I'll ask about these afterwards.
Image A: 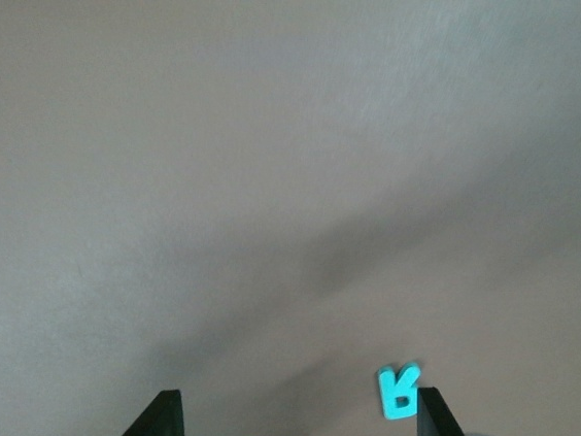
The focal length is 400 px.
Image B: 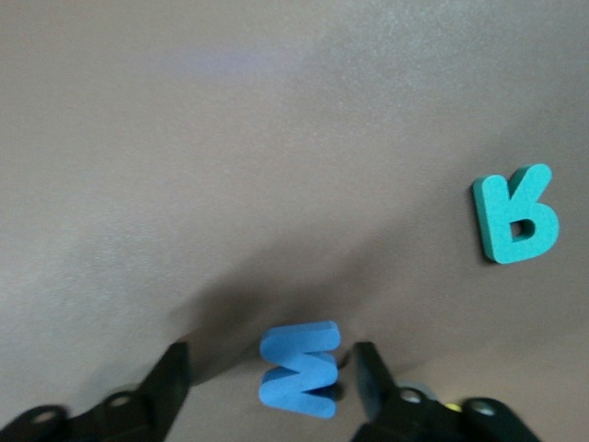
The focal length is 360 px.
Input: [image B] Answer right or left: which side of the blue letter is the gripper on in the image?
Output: left
